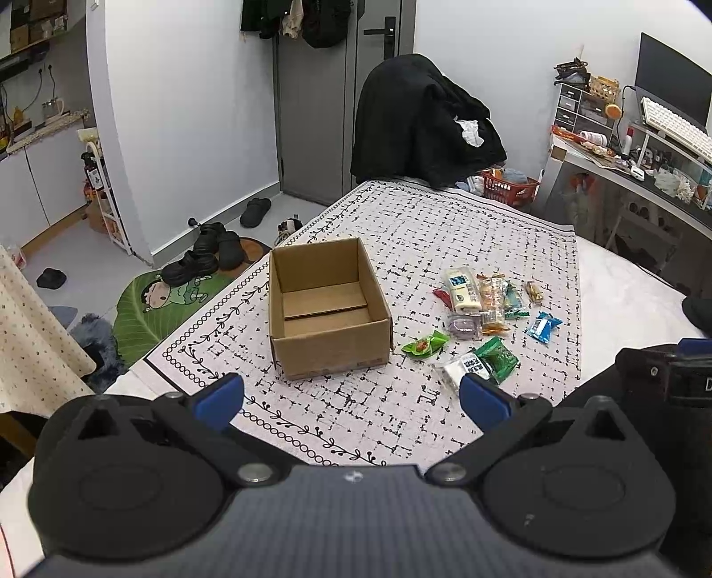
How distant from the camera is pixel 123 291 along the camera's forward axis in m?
1.206

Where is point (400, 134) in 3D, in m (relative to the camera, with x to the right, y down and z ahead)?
(0.130, -0.440, 0.817)

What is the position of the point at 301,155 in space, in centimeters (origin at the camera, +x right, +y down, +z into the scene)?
(-28.2, -77.8, 169.4)

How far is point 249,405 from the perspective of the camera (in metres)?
0.415

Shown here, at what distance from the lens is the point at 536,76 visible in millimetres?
866

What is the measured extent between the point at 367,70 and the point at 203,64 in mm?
739

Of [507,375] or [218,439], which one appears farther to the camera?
[507,375]

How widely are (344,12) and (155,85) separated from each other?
0.854 meters

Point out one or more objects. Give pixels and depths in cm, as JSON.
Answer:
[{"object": "small green packet", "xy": [424, 344], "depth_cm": 46.5}, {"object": "white mattress", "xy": [623, 289], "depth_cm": 59.3}]

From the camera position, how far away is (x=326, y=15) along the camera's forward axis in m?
1.024

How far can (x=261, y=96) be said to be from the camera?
57.28 inches

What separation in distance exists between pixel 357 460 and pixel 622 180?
2.865ft

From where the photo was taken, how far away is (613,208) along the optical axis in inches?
33.99

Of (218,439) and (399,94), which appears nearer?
(218,439)

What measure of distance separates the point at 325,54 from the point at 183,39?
66.8 centimetres

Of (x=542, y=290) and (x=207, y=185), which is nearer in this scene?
(x=542, y=290)

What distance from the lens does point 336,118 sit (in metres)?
1.442

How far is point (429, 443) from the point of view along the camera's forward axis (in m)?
0.372
